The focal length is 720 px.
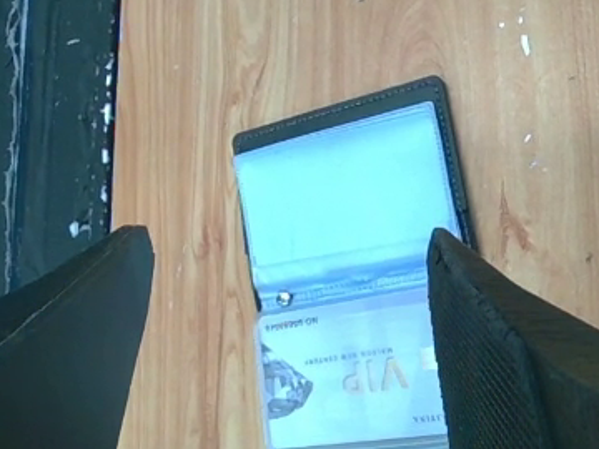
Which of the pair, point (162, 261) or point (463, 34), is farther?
point (162, 261)

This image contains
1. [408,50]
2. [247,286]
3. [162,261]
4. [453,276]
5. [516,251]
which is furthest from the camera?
[162,261]

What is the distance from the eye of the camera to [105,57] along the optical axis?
382 millimetres

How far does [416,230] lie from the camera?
290 millimetres

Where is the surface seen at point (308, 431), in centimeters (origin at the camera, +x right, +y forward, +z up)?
(0.4, 29.7, -8.3)

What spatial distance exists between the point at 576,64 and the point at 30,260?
0.295m

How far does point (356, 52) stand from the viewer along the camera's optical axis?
316 millimetres

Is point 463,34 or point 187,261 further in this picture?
point 187,261

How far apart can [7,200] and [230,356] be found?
163mm

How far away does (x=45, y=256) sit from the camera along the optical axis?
0.392m

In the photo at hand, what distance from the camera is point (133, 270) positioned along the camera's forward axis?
5.39 inches

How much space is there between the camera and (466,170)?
0.291 m

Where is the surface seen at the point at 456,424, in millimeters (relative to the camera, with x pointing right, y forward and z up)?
(25, 117, -32)

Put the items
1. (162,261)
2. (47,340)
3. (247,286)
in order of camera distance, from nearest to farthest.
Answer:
(47,340) < (247,286) < (162,261)

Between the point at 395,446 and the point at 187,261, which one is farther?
the point at 187,261

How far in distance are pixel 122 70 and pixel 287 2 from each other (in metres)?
0.101

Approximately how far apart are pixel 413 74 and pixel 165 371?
183 millimetres

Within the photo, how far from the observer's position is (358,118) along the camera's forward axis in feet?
1.001

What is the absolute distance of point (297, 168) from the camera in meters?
0.315

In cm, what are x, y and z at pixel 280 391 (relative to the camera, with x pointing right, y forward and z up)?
(-0.8, 30.5, -6.8)

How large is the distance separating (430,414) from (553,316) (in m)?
0.188

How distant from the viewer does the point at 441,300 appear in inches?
5.01

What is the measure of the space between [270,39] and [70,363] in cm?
25.8
